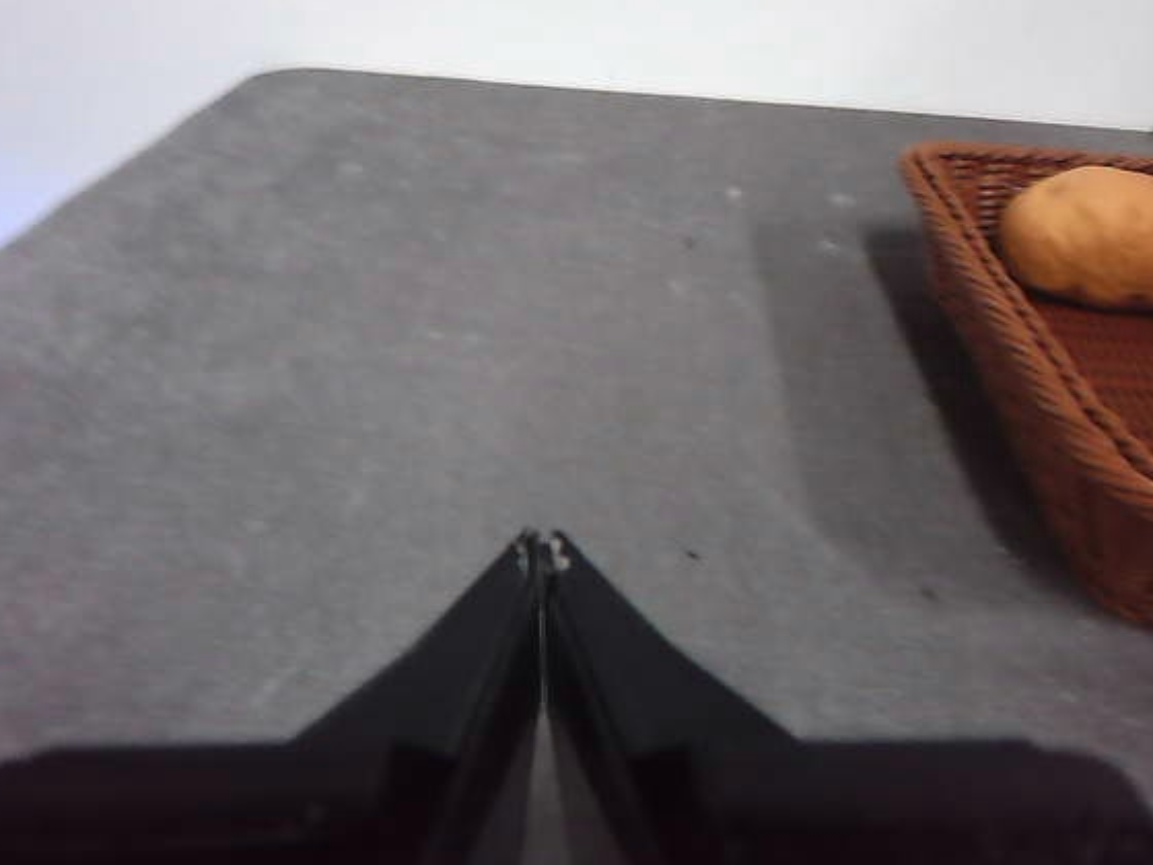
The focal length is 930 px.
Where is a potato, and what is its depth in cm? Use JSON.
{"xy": [1092, 233], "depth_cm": 40.3}
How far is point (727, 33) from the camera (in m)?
0.697
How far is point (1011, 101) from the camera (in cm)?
70.6
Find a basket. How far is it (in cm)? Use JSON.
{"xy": [1125, 480], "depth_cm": 24.2}
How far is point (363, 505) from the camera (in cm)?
31.1
